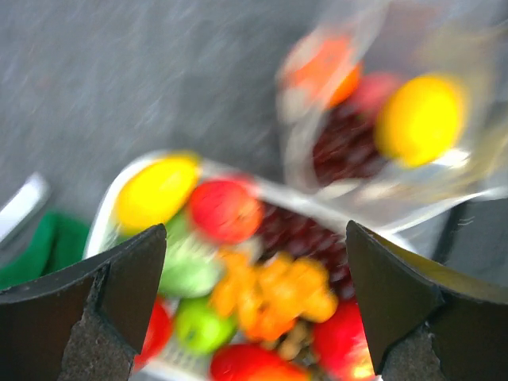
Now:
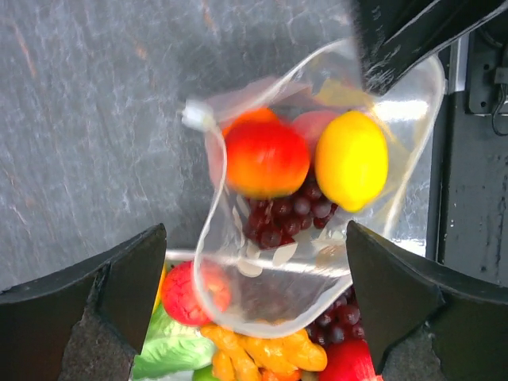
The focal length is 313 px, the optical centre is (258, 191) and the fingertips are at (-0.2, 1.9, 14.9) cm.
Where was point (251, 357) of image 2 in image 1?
[258, 293]
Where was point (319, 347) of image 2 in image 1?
[332, 295]
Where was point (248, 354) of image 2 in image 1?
[257, 288]
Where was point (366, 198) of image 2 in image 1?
[430, 155]
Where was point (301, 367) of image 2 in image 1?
[306, 311]
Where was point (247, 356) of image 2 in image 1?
[252, 292]
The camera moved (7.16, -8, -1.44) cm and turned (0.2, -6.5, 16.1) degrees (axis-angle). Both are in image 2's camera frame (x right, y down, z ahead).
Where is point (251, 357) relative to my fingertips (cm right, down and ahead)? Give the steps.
Match in image 1: (258, 293)
Lens distortion: small
With the camera's turn undone = (258, 293) rotated by (-0.2, 6.5, -16.1) degrees = (322, 286)
Disparity in x = 322 − 251 = 71 px
Pixels from centre = 322 − 258 = 64 px
Depth = (focal length × move right − pixels from centre × move ahead) / disparity = (313 × 7.16 − 64 × (-1.44)) / 71 = (2241.08 − (-92.16)) / 71 = 2333.24 / 71 = 32.9 cm
Right of the camera ≈ -0.8 cm
Down from the camera ≈ 17.7 cm
Offset = (right, down, depth) − fingertips = (-0.8, 17.7, 32.9) − (-0.2, 1.9, 14.9) = (-0.6, 15.8, 18.0) cm
Between the fingers? no
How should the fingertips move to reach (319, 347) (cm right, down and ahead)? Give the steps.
Match in image 1: (332, 295)
Lens distortion: small
With the camera's turn undone = (332, 295) rotated by (-0.2, 6.5, -16.1) degrees = (398, 270)
Disparity in x = 398 − 319 = 79 px
Pixels from centre = 398 − 258 = 140 px
Depth = (focal length × move right − pixels from centre × move ahead) / disparity = (313 × 7.16 − 140 × (-1.44)) / 79 = (2241.08 − (-201.6)) / 79 = 2442.68 / 79 = 30.9 cm
Right of the camera = (x − centre x) × depth / focal length = (319 − 258) × 30.9 / 313 = 6.0 cm
Down from the camera = (y − centre y) × depth / focal length = (347 − 191) × 30.9 / 313 = 15.4 cm
Offset = (right, down, depth) − fingertips = (6.0, 15.4, 30.9) − (-0.2, 1.9, 14.9) = (6.2, 13.5, 16.0) cm
Between the fingers? no
